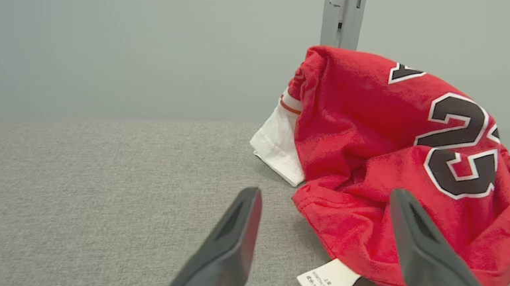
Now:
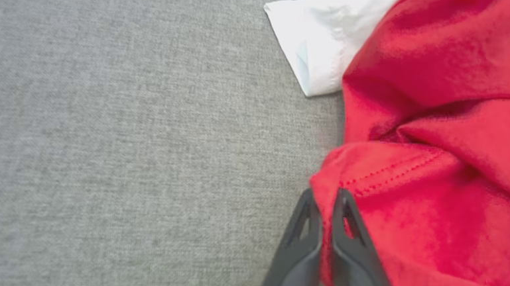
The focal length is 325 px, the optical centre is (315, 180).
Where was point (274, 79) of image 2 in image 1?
[271, 178]
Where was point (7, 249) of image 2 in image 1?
[155, 257]
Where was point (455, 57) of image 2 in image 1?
[348, 147]
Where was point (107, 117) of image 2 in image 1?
[191, 204]
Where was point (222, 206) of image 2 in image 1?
hidden
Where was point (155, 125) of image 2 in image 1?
[214, 205]
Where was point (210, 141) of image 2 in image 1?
hidden
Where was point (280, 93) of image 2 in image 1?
[275, 184]
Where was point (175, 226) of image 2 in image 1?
hidden
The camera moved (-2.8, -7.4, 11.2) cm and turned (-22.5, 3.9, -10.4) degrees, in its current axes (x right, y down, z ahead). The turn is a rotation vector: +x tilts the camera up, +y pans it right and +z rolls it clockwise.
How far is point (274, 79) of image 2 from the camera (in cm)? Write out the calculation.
In image 1: (271, 178)
Lens distortion: small
With the camera's turn undone = (271, 178) rotated by (22.5, -3.9, 10.4) degrees = (257, 31)
Parallax in y = 31 - 79 = -48 px
Pixels from centre = 31 - 180 = -149 px
Depth = (focal length * move down - pixels from centre * move ahead) / parallax = (325 * (-7.4) - (-149) * 11.2) / (-48) = (-2405 - (-1668.8)) / (-48) = -736.2 / (-48) = 15.3 cm
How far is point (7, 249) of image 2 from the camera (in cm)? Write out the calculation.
In image 1: (155, 257)
Lens distortion: too large to triangulate
Depth: about 9.3 cm
